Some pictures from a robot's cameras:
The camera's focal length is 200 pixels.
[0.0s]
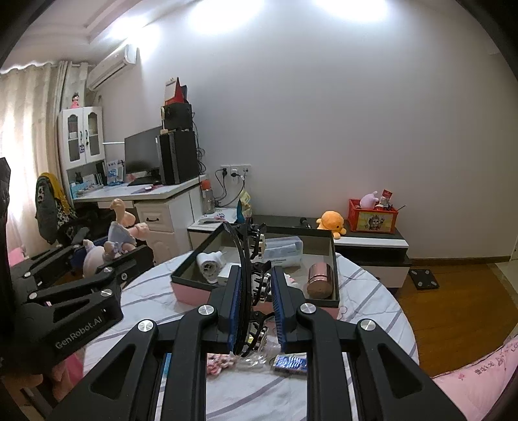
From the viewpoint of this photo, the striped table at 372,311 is 27.0 centimeters away.
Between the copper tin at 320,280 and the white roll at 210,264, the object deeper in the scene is the white roll.
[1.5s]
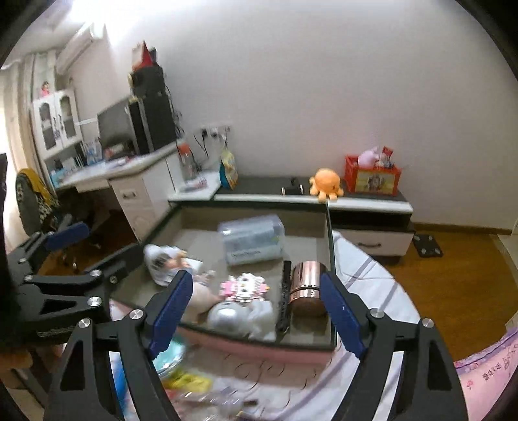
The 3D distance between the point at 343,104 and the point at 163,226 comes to 118.4 centimeters.
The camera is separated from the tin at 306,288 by 19.9 centimeters.
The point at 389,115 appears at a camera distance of 91.1 centimeters.
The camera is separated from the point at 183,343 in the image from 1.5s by 16.9 centimeters.
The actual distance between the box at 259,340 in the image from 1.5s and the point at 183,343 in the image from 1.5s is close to 8.4 centimeters.
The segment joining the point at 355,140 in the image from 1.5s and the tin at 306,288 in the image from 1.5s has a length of 120.5 centimeters.
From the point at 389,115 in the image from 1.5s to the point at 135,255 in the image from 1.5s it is 140.5 centimeters.
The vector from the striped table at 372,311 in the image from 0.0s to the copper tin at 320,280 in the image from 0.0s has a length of 11.2 centimeters.
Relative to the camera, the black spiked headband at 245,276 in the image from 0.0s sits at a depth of 10.7 centimeters.
